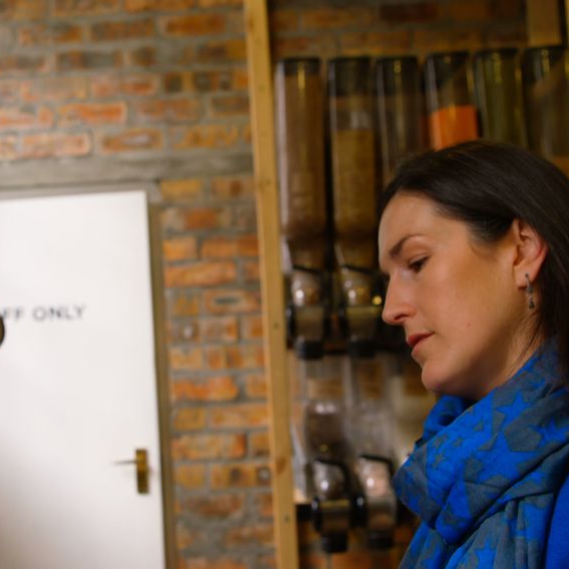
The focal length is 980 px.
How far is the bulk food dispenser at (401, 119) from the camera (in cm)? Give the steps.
Opposite edges: (379, 58), (388, 182)
True size ≈ 30.5 cm
Size in the image = √((388 - 379)² + (182 - 58)²) = 124 px
Distance from the camera = focal length · true size / size in the image = 980 · 30.5 / 124 = 241.0 cm
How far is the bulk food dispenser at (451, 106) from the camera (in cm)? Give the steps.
Opposite edges: (446, 52), (453, 145)
True size ≈ 22.5 cm
Size in the image = √((453 - 446)² + (145 - 52)²) = 93 px
Distance from the camera = focal length · true size / size in the image = 980 · 22.5 / 93 = 237.1 cm
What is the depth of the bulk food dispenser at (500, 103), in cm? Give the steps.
Opposite edges: (494, 48), (504, 143)
True size ≈ 22.8 cm
Size in the image = √((504 - 494)² + (143 - 48)²) = 96 px
Distance from the camera = focal length · true size / size in the image = 980 · 22.8 / 96 = 232.8 cm
